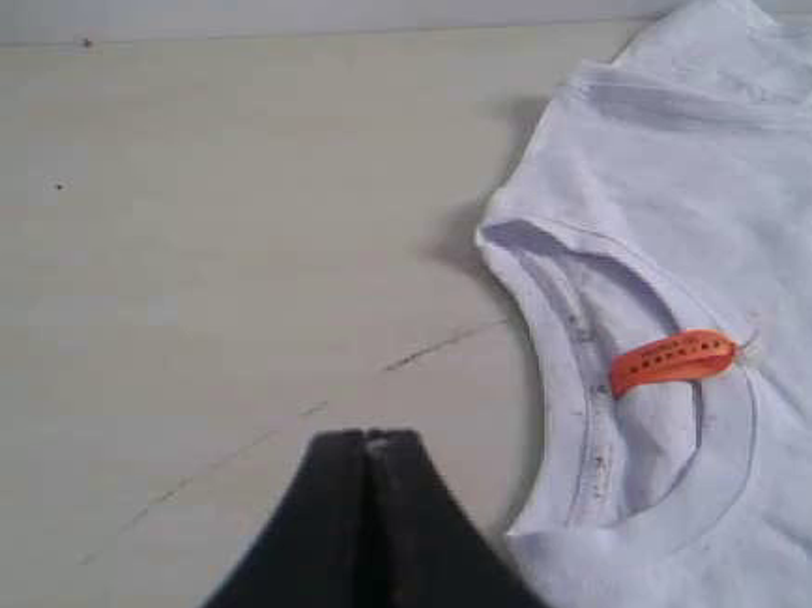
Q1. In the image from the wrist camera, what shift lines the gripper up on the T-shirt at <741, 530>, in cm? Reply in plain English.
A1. To line the gripper up with the T-shirt at <741, 530>, it should move 13 cm to the right and 12 cm down.

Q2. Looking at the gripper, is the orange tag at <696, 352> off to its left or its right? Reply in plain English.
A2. To line up with the orange tag at <696, 352>, the gripper must shift right.

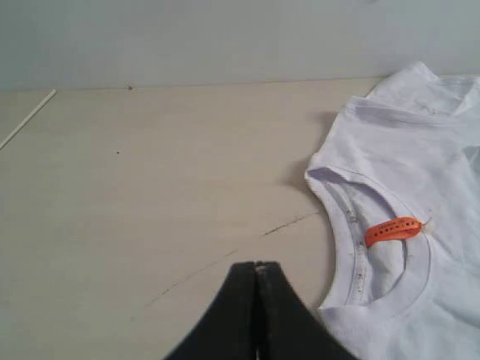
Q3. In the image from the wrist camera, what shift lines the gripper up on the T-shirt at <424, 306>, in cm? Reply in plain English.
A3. To line the gripper up with the T-shirt at <424, 306>, it should move 13 cm to the right and 12 cm down.

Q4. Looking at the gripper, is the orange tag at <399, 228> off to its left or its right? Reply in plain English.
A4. To line up with the orange tag at <399, 228>, the gripper must shift right.

